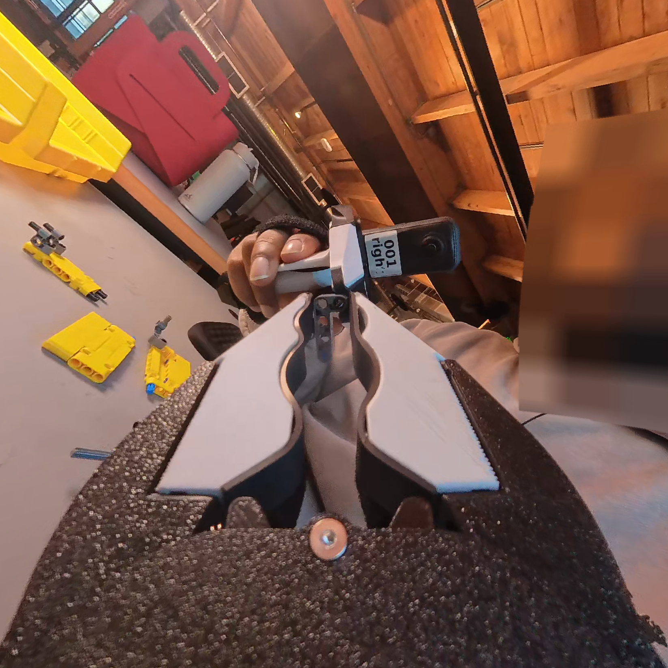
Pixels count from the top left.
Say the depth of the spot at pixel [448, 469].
6.7cm
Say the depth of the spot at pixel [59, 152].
38.7cm
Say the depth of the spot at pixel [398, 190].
440.9cm
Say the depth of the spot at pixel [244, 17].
487.2cm
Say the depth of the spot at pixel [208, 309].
57.0cm
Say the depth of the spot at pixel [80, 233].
38.3cm
